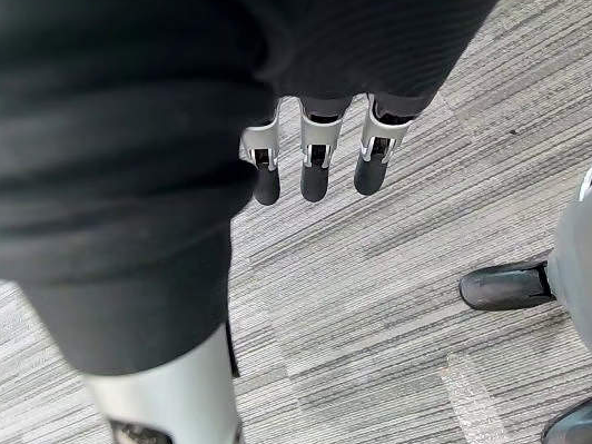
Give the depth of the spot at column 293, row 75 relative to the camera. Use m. 0.079 m
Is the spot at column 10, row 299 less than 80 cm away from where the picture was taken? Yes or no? No
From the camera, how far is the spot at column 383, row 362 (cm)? 58.2 cm
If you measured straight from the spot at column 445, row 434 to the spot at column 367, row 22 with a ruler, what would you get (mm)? 640 mm
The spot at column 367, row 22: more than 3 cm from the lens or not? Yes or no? Yes
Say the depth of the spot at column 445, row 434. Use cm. 53.5 cm
